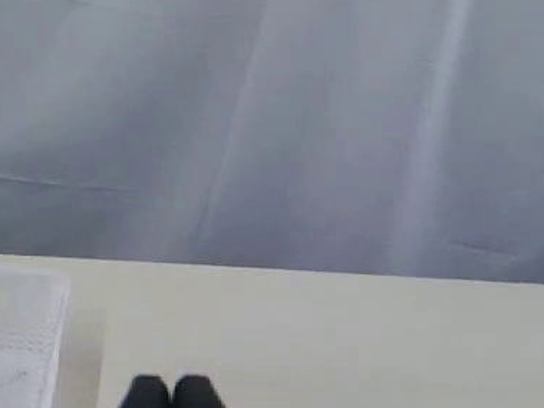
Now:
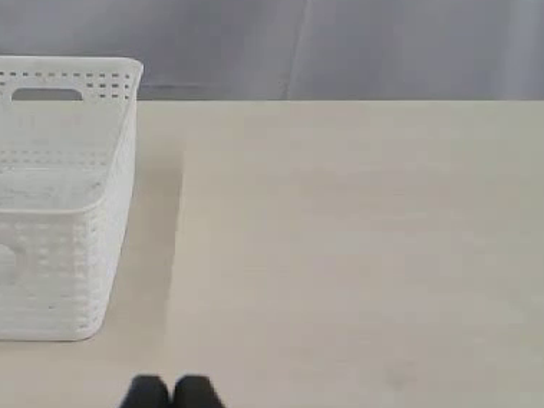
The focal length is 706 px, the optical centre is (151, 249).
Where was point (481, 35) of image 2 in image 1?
[380, 173]
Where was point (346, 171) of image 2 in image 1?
[246, 363]
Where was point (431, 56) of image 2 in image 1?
[336, 187]
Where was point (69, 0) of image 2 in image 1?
[5, 114]
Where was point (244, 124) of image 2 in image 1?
[161, 295]
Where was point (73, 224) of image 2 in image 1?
out of view
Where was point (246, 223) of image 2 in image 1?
out of view
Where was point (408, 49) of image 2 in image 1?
[316, 180]
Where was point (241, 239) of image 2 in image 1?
out of view
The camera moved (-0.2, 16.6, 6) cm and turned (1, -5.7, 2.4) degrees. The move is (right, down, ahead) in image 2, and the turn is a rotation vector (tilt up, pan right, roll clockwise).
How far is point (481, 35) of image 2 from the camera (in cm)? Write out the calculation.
In image 1: (380, 173)
Lens distortion: small
With the camera's turn undone = (380, 173) rotated by (-1, 5.7, -2.4) degrees = (457, 171)
Shift in y = 171 - 35 = 136 px
Pixels from centre = 171 - 249 = -78 px
Depth = (focal length * move down - pixels from centre * move ahead) / shift = (706 * 16.6 - (-78) * 6) / 136 = (11719.6 - (-468)) / 136 = 12187.6 / 136 = 89.6 cm
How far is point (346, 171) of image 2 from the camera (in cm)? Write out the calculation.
In image 1: (246, 363)
Lens distortion: small
With the camera's turn undone = (246, 363) rotated by (-1, 5.7, -2.4) degrees = (324, 372)
Shift in y = 372 - 171 = 201 px
Pixels from centre = 372 - 249 = 123 px
Depth = (focal length * move down - pixels from centre * move ahead) / shift = (706 * 16.6 - 123 * 6) / 201 = (11719.6 - 738) / 201 = 10981.6 / 201 = 54.6 cm
